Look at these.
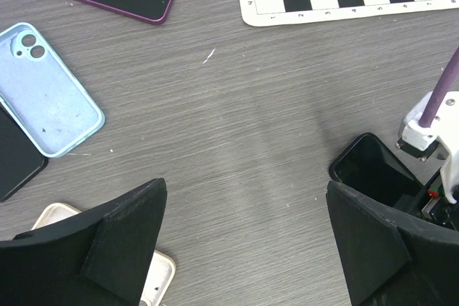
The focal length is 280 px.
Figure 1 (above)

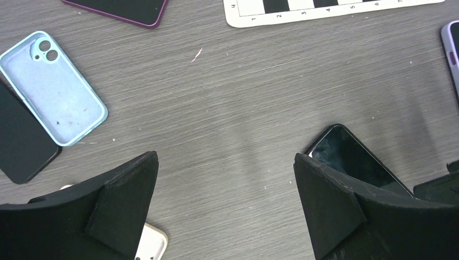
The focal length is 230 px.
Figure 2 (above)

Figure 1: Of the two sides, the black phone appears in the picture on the left.
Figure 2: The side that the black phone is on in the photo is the left.
